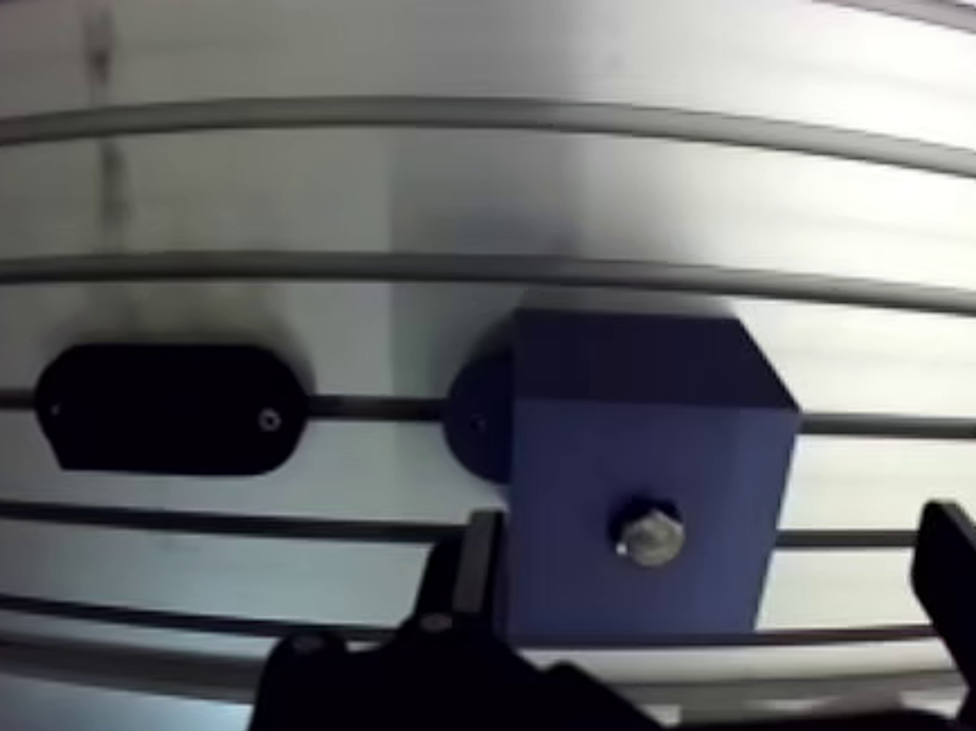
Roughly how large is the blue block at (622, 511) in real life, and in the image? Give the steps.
Physical size ≈ 10.1 cm
Opposite edges: (622, 313), (622, 642)
Size in the image = 642 − 313 = 329 px
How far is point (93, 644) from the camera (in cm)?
33.3
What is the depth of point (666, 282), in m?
0.279
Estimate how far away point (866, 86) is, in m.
0.246
